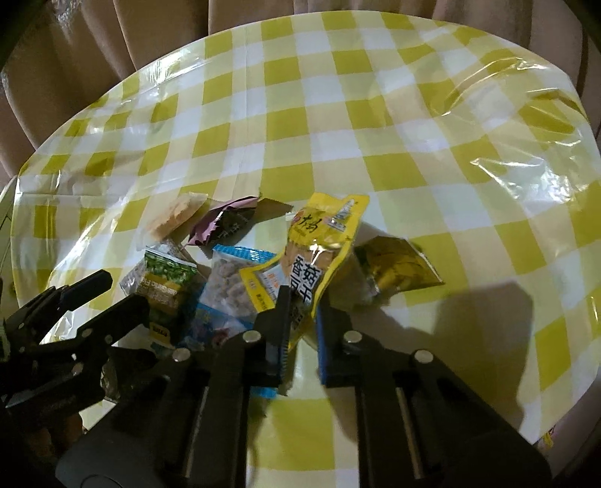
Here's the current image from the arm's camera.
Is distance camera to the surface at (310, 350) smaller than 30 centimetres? Yes.
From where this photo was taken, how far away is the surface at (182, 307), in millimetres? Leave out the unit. 146
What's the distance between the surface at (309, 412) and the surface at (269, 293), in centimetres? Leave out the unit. 8.3
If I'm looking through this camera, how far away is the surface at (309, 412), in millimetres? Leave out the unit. 112
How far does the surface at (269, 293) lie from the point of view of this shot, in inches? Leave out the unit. 5.5
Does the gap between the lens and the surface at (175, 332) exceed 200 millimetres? No.
